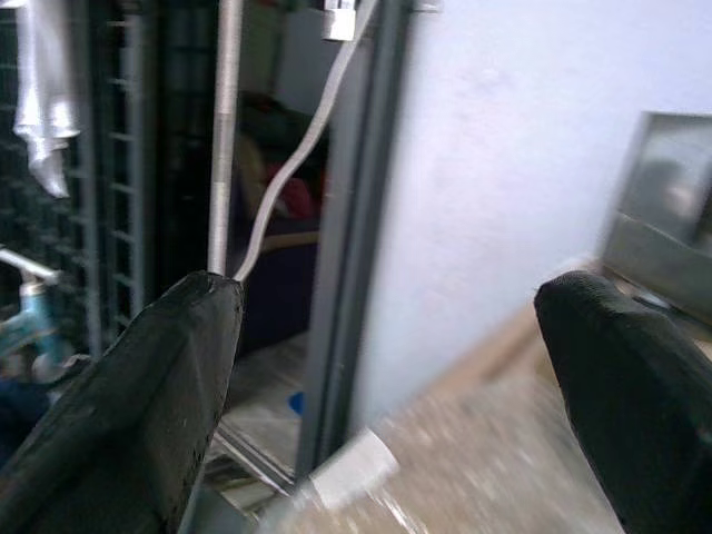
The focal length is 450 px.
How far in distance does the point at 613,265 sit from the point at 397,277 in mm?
398

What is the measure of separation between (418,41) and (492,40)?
0.365 feet

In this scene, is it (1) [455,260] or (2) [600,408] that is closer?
(2) [600,408]

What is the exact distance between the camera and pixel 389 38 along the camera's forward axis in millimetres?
627

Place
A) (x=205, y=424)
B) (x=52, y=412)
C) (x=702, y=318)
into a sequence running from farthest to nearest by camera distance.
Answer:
(x=702, y=318) > (x=205, y=424) > (x=52, y=412)

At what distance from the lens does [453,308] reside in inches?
27.69

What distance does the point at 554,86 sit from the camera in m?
0.546

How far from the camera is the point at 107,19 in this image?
38.77 inches

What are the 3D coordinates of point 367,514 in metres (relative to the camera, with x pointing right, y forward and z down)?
(0.005, 0.169, 0.094)

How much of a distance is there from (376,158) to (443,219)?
5.45 inches

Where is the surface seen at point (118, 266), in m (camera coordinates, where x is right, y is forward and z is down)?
(-0.652, 1.254, 0.006)

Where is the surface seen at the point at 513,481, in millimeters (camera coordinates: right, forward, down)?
(62, 176, 85)

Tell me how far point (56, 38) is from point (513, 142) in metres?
1.031

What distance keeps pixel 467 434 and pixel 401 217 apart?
562 mm

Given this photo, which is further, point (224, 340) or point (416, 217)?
point (416, 217)

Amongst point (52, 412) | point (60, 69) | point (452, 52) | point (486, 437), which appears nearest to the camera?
point (52, 412)

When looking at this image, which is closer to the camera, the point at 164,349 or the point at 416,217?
the point at 164,349

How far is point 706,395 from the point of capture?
6.0 cm

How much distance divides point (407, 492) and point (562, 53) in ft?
1.776

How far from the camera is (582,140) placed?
21.27 inches

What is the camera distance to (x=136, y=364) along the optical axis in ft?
0.206

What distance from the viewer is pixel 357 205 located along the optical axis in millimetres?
727

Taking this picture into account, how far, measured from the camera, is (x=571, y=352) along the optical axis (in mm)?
89
